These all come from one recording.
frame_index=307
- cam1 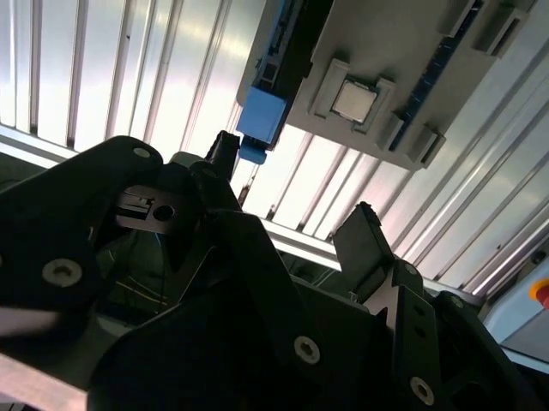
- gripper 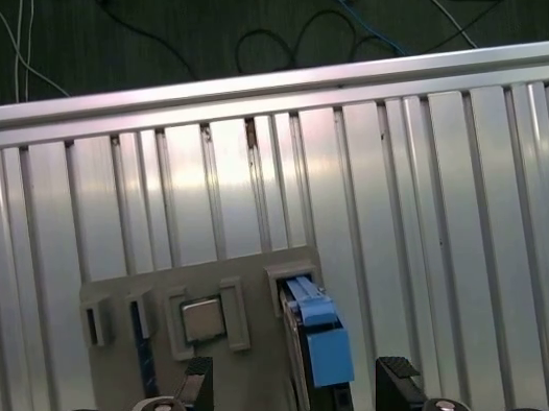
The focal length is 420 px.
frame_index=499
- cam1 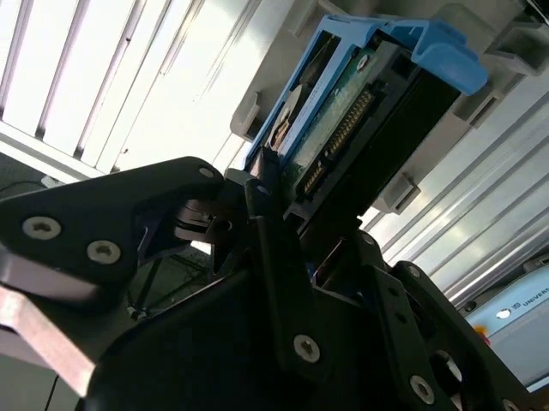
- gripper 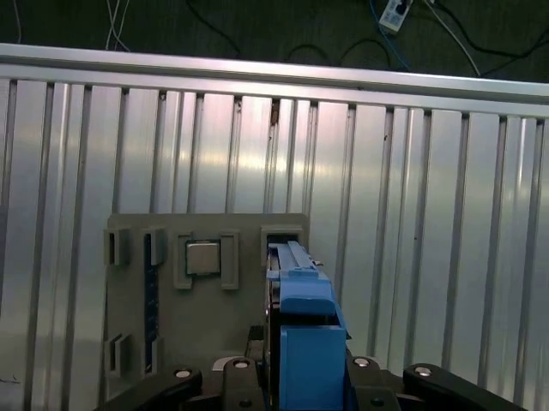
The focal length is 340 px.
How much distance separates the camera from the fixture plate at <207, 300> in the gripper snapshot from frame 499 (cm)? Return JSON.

{"estimate_cm": 34.8}

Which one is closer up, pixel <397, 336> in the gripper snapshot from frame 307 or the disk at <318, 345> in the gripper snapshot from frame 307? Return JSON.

{"estimate": "disk at <318, 345> in the gripper snapshot from frame 307"}

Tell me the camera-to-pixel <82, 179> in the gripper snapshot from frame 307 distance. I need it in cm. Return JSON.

{"estimate_cm": 36.1}

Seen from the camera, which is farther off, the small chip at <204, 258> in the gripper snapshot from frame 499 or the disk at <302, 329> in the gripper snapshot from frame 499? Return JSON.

{"estimate": "small chip"}

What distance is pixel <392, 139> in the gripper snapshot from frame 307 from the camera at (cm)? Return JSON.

{"estimate_cm": 37.7}

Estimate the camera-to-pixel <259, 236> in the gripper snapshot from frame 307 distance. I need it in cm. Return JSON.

{"estimate_cm": 36.6}

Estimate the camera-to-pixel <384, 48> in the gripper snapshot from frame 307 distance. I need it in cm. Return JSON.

{"estimate_cm": 125.0}

